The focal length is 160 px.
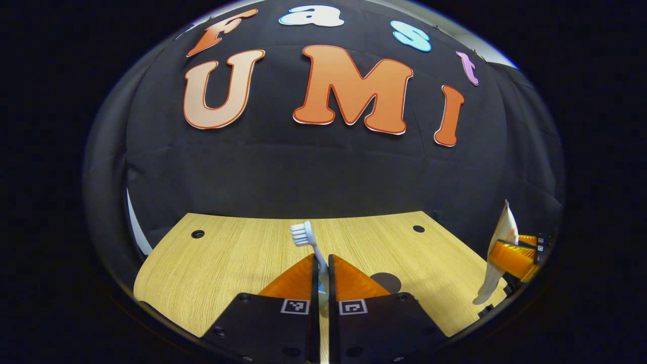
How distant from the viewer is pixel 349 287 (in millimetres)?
83

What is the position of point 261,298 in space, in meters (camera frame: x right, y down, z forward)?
(-0.034, 0.069, 0.063)

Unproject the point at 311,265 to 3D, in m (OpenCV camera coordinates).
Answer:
(-0.009, 0.072, 0.115)

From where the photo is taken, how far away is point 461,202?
53.5 centimetres

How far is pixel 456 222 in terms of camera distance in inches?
22.14

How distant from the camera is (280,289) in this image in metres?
0.079

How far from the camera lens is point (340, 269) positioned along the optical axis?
11.0 cm

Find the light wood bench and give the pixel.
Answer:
(227,262)

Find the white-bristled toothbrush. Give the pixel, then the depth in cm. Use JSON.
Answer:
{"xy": [306, 237], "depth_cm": 12.4}

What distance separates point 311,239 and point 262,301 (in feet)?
0.226

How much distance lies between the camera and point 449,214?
57.2 cm

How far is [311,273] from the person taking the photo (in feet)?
0.334

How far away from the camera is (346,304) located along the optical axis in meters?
0.062
